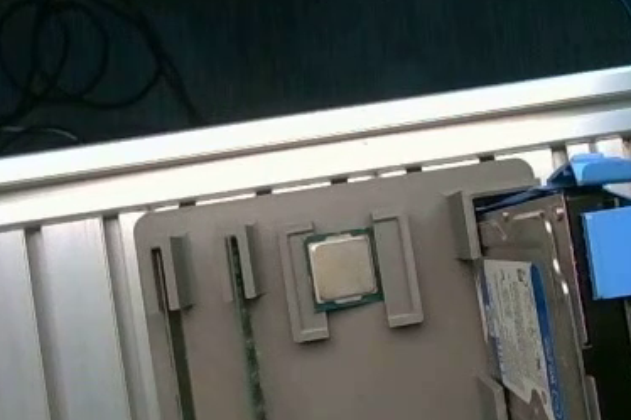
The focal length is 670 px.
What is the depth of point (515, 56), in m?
1.22
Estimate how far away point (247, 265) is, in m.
0.32
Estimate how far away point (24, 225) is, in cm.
34.3
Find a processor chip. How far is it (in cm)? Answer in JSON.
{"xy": [345, 274], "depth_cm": 33.3}
